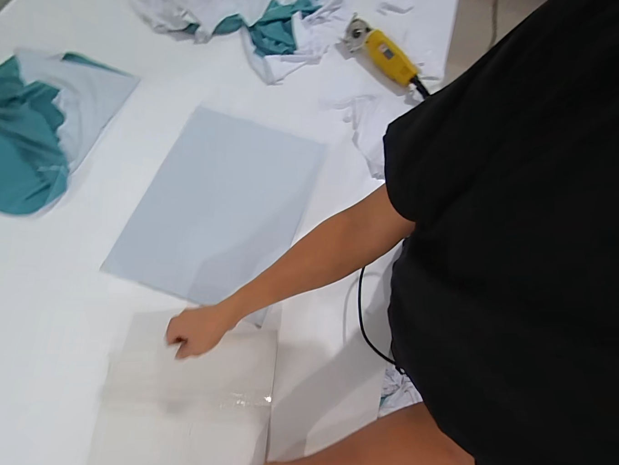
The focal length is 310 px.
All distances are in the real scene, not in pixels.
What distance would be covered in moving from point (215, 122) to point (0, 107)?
19.95 inches

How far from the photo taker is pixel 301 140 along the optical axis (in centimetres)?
76.6

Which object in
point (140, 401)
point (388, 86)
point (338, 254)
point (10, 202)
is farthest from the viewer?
point (388, 86)

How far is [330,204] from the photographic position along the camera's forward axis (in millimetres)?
710

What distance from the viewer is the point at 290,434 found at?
53.6cm

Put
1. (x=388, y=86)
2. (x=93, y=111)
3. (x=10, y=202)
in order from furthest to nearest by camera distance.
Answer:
(x=388, y=86) > (x=93, y=111) > (x=10, y=202)

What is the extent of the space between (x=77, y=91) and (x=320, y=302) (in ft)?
2.621

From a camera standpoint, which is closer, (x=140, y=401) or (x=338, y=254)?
(x=338, y=254)

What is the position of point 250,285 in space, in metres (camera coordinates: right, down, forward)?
(-0.087, 0.077, 0.450)

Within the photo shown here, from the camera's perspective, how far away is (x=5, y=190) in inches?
26.01

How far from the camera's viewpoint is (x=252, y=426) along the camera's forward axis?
53.6cm

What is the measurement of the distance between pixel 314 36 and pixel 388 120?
345 mm

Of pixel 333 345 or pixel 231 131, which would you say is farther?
pixel 231 131

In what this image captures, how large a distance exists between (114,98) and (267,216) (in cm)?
49.3

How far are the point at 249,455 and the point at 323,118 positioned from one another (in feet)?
2.422

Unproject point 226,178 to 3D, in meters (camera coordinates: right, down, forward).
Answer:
(-0.192, -0.125, 0.710)

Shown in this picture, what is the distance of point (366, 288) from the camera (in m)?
0.624

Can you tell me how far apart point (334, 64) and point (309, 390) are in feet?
2.714

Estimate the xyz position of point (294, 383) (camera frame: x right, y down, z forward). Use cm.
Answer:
(-2.7, 27.9, 56.5)

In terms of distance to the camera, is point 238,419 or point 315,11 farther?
point 315,11

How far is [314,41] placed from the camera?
0.867 m

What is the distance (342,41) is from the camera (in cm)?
88.5

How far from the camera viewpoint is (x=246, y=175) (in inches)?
28.36
